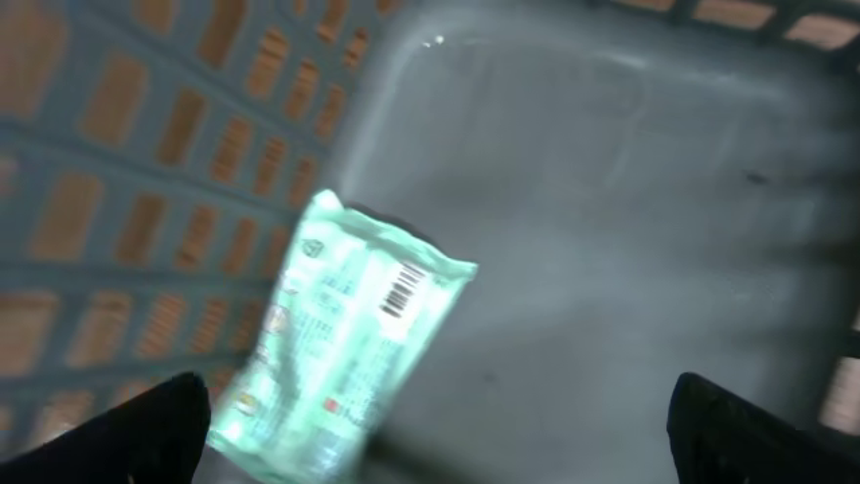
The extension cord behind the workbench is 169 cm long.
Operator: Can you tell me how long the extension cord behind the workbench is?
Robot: The extension cord is 169 cm long.
Operator: Please find the distance between the green packet located at x=351, y=335 and the gripper's fingertips. Answer in mm. A rough figure will do.
Robot: 112 millimetres
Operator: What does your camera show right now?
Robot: A pale green plastic packet lies against the slotted side of a grey basket, with two dark gripper tips at the bottom corners of the view.
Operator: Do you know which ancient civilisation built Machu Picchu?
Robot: The Inca
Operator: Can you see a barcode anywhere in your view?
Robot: Yes, there's one.
